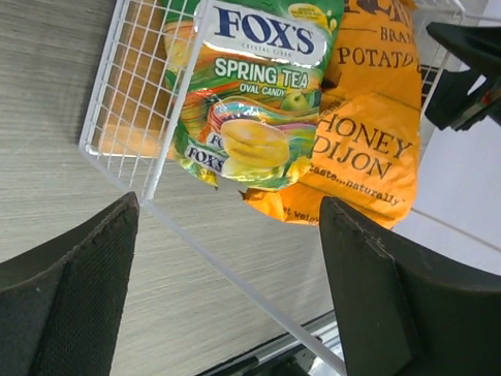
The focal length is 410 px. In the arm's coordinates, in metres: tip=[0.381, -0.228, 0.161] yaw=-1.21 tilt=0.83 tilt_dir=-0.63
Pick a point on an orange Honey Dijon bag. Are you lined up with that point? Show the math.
Orange Honey Dijon bag: pixel (366, 157)
Going straight down, the gripper lands at: (72, 101)
Offset right in the picture ≈ 0.181 m
Offset up in the picture ≈ -0.063 m
Picture right, in the arm's axes = (cos(yaw), sin(yaw)) = (cos(-1.21), sin(-1.21)) = (0.353, -0.936)
Picture up, in the arm's axes = (-sin(yaw), cos(yaw)) = (0.936, 0.353)
Move = offset right × picture right + offset up × picture up = 0.181 × (0.353, -0.936) + (-0.063) × (0.936, 0.353) = (0.005, -0.192) m
Target = tip + move = (0.381, -0.228) + (0.005, -0.192) = (0.386, -0.420) m
Distance to move = √(0.005² + (-0.192)²) = 0.192 m
Lined up (within 0.02 m)? 0.192 ≥ 0.02, so no
